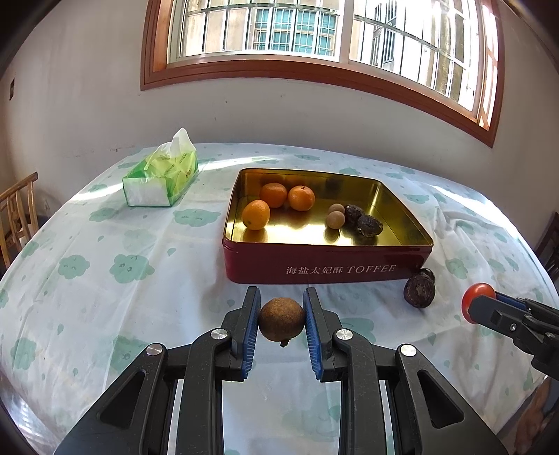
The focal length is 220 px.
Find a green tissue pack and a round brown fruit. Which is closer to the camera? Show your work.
Green tissue pack: pixel (161, 173), depth ≈ 28.6 cm
Round brown fruit: pixel (280, 317), depth ≈ 10.2 cm
Compare the depths: 10.2 < 28.6
Closer to the camera: round brown fruit
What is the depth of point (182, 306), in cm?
17.6
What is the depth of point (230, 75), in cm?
55.5
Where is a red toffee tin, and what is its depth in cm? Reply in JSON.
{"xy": [325, 270], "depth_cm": 20.3}
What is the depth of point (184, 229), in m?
0.263
